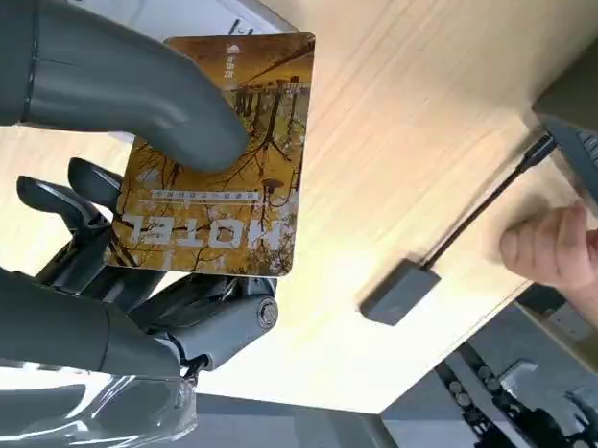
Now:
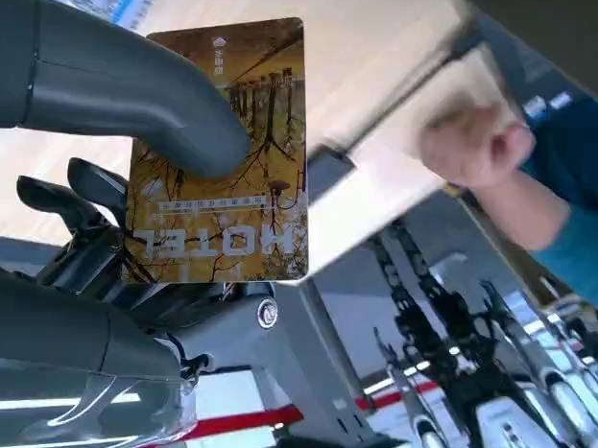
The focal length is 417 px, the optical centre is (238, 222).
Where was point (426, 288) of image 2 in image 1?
[503, 405]
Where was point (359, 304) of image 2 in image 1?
[425, 430]
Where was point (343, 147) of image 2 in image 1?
[426, 260]
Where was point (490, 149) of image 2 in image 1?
[586, 247]
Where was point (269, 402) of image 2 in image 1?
out of view
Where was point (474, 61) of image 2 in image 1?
[547, 166]
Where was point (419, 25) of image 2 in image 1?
[492, 138]
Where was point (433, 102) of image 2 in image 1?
[510, 206]
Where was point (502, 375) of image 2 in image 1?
out of view
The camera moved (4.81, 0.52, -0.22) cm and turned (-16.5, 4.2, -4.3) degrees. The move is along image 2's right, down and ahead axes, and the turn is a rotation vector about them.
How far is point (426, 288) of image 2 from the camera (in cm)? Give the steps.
Same point in image 1: (503, 405)
Lens distortion: small
Without the rotation = (503, 405) rotated by (16.5, -4.2, 4.3) degrees = (435, 286)
Disparity in x = 435 - 426 = 9 px, too small to triangulate
Estimated depth ≈ 216.0 cm
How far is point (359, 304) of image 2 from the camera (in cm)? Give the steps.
Same point in image 1: (425, 430)
Lens distortion: small
Without the rotation = (425, 430) rotated by (16.5, -4.2, 4.3) degrees = (364, 303)
Disparity in x = 364 - 359 = 5 px, too small to triangulate
Estimated depth ≈ 341.3 cm
